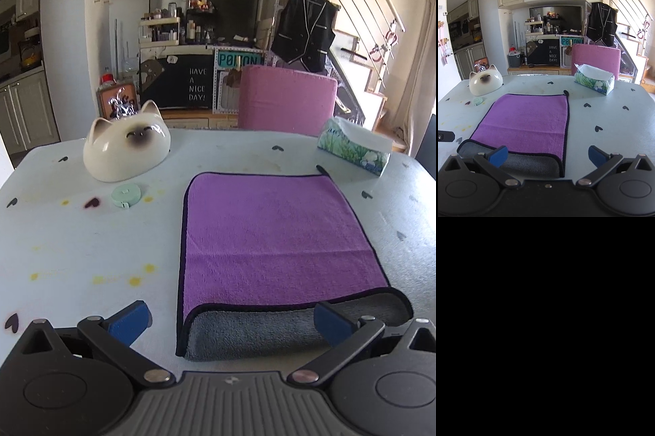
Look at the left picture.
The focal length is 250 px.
1. Determine whether the pink chair @ (287,98) is positioned farther from the camera than the tissue box @ (354,146).
yes
2. How far is the mint tape measure @ (126,195) from where the picture was taken?
0.385 m
3. What distance separates the purple towel @ (272,235) from the camera?
0.346 m
4. What's the distance to the pale table @ (64,241) from the camera position?
0.324 m
5. Depth reading at the spot at pixel (118,43)?
1.749 m
6. Of the grey underside @ (251,330) and the white cat-shaped bowl @ (126,146), is the latter farther from the camera?
yes
7. If you measured straight from the pale table @ (64,241) to the spot at pixel (75,184) with a ruler, what would you get?
0.149 m
